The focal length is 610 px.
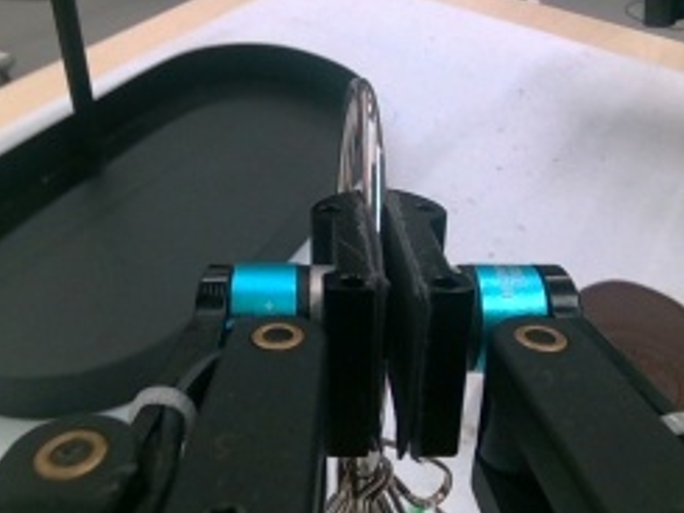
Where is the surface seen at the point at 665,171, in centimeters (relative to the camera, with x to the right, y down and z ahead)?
(21.1, -5.6, 40.0)

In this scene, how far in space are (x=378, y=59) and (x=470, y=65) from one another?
0.074 metres

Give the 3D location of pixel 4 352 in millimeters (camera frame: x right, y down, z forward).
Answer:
(-147, 42, 258)

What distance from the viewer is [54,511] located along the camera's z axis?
5.0 cm

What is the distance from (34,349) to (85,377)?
0.172ft

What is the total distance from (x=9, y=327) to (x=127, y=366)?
7.7 cm

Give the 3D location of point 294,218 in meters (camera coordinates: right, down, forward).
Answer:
(-0.024, -0.019, 0.297)

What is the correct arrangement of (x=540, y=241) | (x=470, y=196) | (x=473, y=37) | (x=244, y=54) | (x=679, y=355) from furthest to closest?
(x=473, y=37), (x=244, y=54), (x=470, y=196), (x=540, y=241), (x=679, y=355)

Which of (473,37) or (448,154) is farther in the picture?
(473,37)

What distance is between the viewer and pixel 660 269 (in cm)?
33.2

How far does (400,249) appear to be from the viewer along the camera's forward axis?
95mm

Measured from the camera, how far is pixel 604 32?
23.21 inches

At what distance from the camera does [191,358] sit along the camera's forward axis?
0.263ft

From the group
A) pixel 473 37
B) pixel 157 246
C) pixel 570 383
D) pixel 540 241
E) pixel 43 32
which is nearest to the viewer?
pixel 570 383

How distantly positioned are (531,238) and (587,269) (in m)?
0.033

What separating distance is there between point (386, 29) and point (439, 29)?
4.8 cm

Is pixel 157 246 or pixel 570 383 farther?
pixel 157 246

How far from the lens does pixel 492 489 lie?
79mm

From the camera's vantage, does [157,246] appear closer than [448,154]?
Yes

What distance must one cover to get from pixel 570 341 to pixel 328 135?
1.097 feet

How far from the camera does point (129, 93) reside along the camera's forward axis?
372mm

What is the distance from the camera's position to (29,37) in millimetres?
1788

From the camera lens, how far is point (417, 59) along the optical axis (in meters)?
0.484
